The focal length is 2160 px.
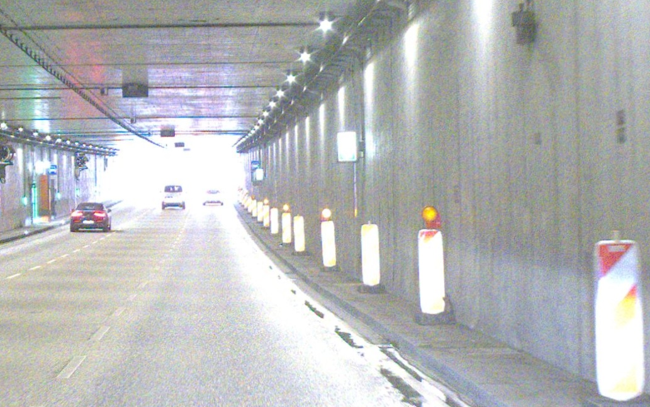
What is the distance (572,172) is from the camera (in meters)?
19.3

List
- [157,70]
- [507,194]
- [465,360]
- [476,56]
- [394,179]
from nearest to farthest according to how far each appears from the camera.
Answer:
[465,360] → [507,194] → [476,56] → [394,179] → [157,70]

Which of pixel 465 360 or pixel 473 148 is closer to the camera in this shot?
pixel 465 360

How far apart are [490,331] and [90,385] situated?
6.89 meters

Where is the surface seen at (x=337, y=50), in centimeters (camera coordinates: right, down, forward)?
(28, -343, 4888)

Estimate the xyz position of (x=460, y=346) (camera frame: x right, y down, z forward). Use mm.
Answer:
(1485, 1548, 23658)

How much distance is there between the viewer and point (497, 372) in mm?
19531

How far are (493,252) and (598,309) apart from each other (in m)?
7.20

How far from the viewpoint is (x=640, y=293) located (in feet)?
47.6

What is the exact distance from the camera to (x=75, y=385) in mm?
19180

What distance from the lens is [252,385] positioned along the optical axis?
1967 centimetres

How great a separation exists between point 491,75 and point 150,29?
17965 mm

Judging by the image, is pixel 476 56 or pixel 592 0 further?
pixel 476 56

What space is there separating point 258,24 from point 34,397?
24.6 m

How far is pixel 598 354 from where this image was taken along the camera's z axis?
57.5 feet

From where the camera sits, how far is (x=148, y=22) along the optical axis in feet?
135

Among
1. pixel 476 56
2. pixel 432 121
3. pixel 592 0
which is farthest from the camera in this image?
pixel 432 121

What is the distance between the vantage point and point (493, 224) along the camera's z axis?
976 inches

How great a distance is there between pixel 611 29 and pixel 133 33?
27.4 metres

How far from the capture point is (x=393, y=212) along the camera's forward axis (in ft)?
124

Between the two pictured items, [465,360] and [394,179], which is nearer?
[465,360]

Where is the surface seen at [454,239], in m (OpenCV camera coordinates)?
(1.62, 0.44, 27.06)

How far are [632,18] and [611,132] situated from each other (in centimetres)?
133
